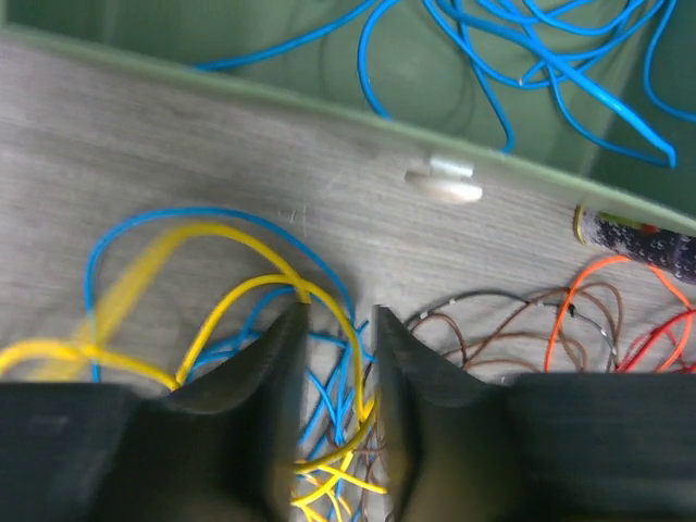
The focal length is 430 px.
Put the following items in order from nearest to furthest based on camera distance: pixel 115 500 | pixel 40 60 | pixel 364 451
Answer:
pixel 115 500 < pixel 40 60 < pixel 364 451

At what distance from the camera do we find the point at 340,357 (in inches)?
6.51

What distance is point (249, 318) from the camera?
0.15m

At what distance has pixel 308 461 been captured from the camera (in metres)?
0.17

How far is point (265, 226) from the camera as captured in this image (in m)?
0.14

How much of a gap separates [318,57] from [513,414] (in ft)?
0.40

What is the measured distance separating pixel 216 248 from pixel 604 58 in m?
0.16

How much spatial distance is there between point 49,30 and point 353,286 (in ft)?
0.37

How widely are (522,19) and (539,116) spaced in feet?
0.12

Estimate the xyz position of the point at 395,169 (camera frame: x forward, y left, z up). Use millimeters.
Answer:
(148, -16, 33)

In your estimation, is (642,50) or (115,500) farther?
(642,50)

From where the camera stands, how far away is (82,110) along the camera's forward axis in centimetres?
11.1

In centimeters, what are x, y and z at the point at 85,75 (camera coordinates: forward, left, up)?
(10.9, 6.8, 4.8)

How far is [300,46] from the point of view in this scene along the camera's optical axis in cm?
12.5

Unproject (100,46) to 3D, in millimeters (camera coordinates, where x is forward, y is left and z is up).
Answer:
(108, 64, 56)

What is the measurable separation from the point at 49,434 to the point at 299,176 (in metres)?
0.11

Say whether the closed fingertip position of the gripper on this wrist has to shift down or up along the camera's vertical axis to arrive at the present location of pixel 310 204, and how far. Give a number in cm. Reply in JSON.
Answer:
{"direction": "up", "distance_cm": 3.7}

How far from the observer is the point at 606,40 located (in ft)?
0.52

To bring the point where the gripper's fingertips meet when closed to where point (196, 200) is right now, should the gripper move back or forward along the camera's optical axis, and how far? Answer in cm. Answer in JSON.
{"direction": "back", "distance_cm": 2.1}

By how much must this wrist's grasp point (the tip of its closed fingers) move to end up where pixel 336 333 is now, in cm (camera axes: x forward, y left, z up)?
(1.2, 0.1, -0.8)

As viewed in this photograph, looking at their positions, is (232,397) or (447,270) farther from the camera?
(447,270)

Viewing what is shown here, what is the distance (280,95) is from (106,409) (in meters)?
0.05

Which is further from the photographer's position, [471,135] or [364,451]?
[364,451]

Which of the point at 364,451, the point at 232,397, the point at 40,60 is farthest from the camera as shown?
the point at 364,451

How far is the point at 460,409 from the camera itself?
0.04 meters

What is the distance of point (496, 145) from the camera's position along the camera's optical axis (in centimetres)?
15.8

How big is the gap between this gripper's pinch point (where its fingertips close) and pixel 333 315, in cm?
0.9
